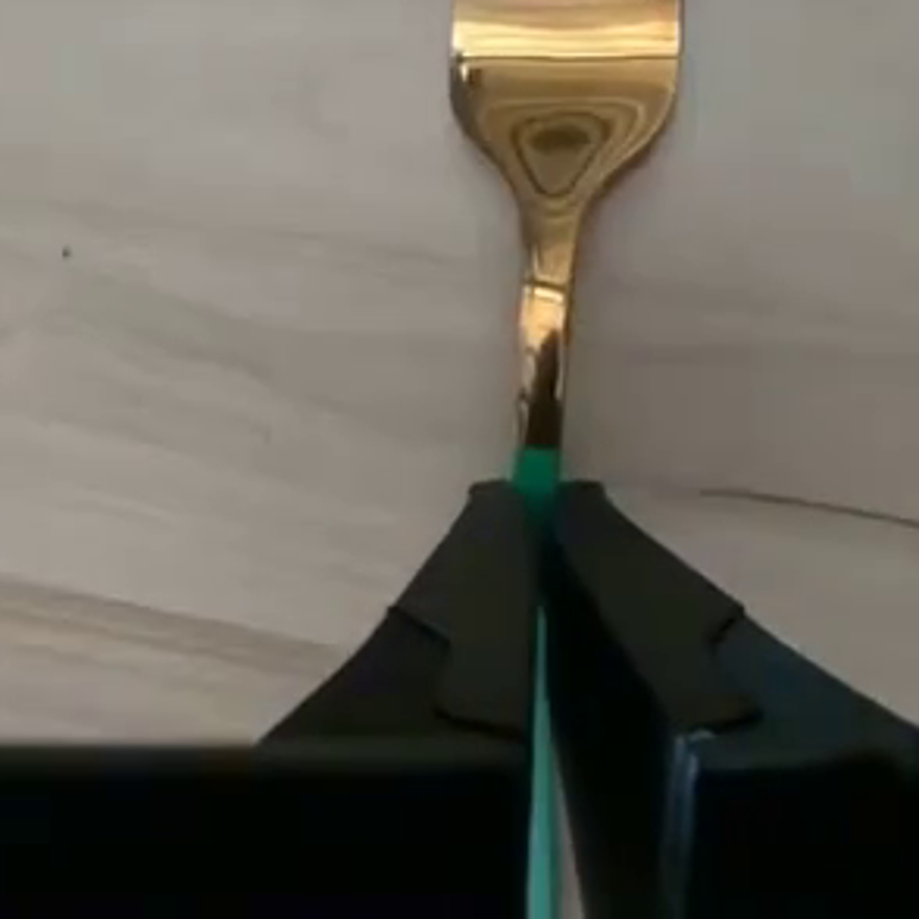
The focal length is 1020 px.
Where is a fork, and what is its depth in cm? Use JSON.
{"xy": [564, 26], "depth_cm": 11.1}
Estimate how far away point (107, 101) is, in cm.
12.3
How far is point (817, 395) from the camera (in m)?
0.11
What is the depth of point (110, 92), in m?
0.12
